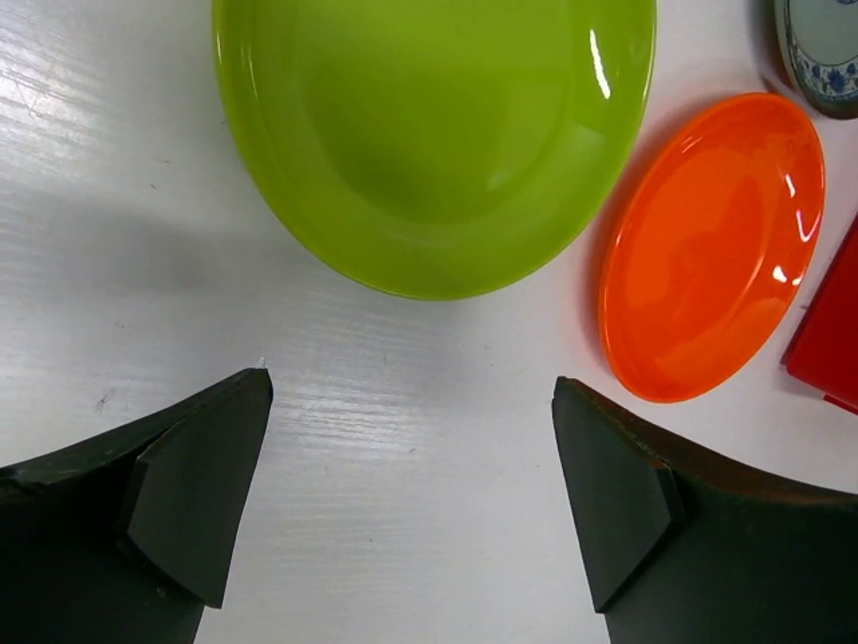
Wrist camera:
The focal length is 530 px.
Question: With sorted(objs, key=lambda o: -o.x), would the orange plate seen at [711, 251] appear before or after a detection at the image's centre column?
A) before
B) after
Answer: A)

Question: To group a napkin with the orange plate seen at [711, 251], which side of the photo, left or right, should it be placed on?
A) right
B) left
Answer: A)

